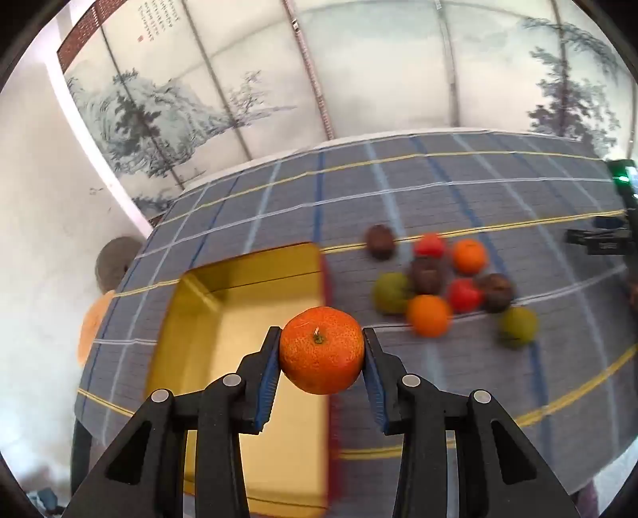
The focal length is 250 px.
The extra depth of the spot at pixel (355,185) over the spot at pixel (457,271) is 15 centimeters.
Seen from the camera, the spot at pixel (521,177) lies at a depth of 29 centimeters.
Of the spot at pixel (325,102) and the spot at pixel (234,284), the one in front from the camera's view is the spot at pixel (234,284).
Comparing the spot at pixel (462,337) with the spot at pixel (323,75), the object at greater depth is the spot at pixel (323,75).
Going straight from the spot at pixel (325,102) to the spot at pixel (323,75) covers 11 centimeters.
